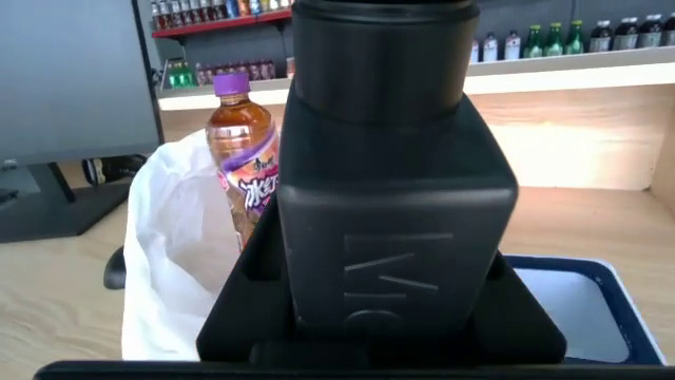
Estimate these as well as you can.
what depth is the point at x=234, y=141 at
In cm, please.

29.0 cm or so.

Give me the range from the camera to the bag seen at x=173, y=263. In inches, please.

Roughly 12.8 in.

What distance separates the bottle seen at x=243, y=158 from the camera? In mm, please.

About 292 mm from the camera.

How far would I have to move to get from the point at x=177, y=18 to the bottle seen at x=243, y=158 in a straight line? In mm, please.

Just about 1811 mm.

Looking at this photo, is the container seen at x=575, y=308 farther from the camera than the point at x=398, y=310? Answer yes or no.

yes

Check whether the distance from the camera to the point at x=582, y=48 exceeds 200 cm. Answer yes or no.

no

